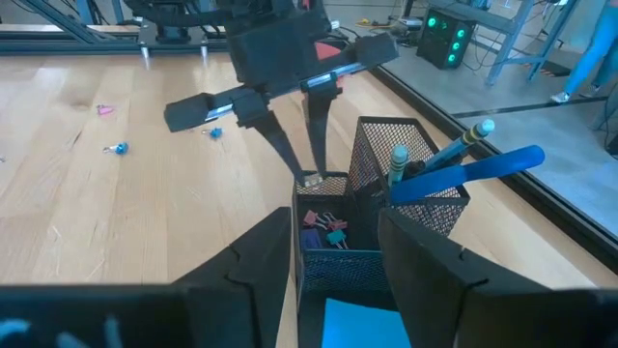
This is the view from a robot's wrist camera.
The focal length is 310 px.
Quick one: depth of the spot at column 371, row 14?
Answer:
The depth of the spot at column 371, row 14 is 445.8 centimetres.
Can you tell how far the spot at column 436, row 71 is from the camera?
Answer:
The z-distance from the camera to the spot at column 436, row 71 is 327.5 centimetres.
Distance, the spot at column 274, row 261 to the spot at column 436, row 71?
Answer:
The distance separating the spot at column 274, row 261 and the spot at column 436, row 71 is roughly 363.1 centimetres.
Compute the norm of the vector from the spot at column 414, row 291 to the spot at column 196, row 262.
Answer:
The real-world distance between the spot at column 414, row 291 and the spot at column 196, row 262 is approximately 21.9 centimetres.
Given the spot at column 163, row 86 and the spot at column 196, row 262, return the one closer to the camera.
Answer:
Between the spot at column 163, row 86 and the spot at column 196, row 262, the one that comes first in depth is the spot at column 196, row 262.
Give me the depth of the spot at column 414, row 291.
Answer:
The spot at column 414, row 291 appears at a camera distance of 7.9 centimetres.
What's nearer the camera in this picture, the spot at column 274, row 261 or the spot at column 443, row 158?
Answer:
Of the spot at column 274, row 261 and the spot at column 443, row 158, the camera is closer to the spot at column 274, row 261.
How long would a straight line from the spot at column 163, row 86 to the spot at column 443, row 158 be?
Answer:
The segment joining the spot at column 163, row 86 and the spot at column 443, row 158 has a length of 45.5 centimetres.
